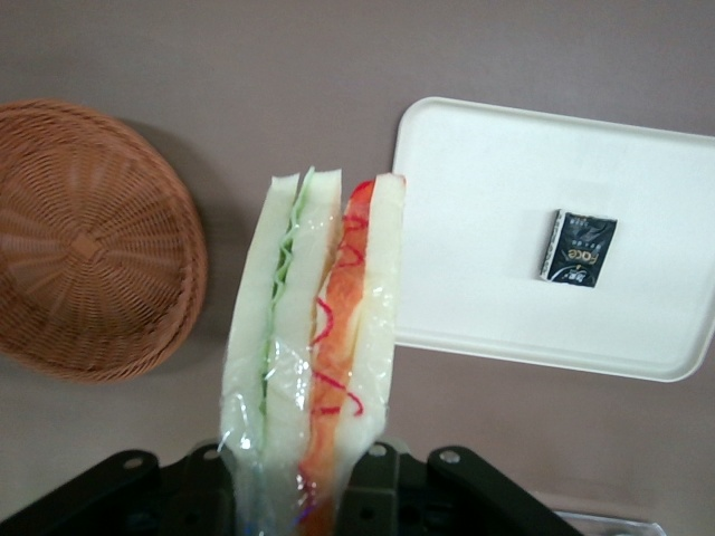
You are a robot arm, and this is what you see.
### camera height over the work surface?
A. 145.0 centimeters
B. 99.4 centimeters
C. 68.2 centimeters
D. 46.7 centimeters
D

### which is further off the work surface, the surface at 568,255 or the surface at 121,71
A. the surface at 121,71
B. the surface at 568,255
B

